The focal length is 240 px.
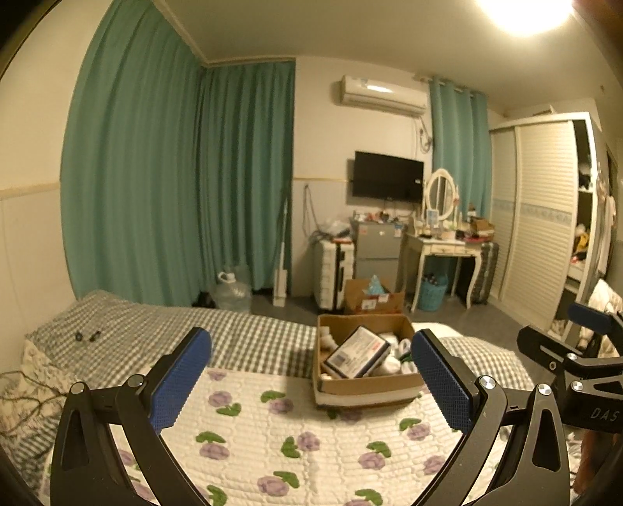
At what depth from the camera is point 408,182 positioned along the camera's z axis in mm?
2077

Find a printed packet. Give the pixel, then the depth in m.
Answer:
(356,352), 0.416 m

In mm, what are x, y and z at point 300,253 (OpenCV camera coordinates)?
(-84, -87, 2275)

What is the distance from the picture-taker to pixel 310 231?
2.226 metres

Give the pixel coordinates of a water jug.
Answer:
(232, 290)

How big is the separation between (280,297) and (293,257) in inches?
15.79

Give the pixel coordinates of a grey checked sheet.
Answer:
(184, 327)

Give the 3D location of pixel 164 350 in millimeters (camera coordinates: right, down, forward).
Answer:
(-355, 217, 484)

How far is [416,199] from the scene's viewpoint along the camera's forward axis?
213.6 centimetres

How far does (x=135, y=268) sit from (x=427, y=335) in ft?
4.769

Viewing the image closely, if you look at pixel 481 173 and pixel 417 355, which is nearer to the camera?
pixel 417 355

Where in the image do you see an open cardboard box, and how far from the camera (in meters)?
[366, 383], 0.348 meters

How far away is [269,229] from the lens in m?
2.218

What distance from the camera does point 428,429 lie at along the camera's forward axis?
1.105ft

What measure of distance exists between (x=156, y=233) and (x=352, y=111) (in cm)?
198.3

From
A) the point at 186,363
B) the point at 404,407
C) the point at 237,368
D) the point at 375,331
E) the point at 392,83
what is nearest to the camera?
the point at 186,363

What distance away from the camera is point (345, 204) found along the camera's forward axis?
216.5 centimetres

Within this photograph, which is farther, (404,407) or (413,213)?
(413,213)

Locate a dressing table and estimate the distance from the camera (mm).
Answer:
(444, 249), 1897 mm

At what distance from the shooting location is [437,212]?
2.120m

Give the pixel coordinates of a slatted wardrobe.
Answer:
[541,218]

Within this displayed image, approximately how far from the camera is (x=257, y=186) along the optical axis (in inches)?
81.90

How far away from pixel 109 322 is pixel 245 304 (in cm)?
118.8
